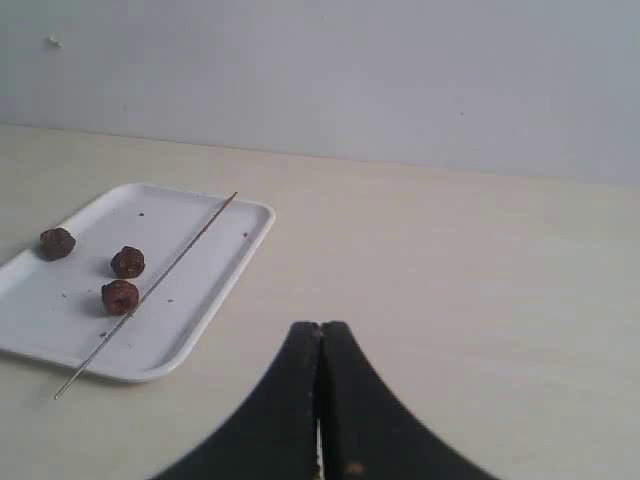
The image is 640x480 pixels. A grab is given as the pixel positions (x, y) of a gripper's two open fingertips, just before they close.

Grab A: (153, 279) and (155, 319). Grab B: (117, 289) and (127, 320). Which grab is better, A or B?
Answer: B

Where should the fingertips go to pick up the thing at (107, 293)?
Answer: [[82, 310], [157, 292]]

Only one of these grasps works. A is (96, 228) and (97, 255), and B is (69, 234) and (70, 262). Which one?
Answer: B

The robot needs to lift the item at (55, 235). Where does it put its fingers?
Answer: [[29, 255], [88, 243]]

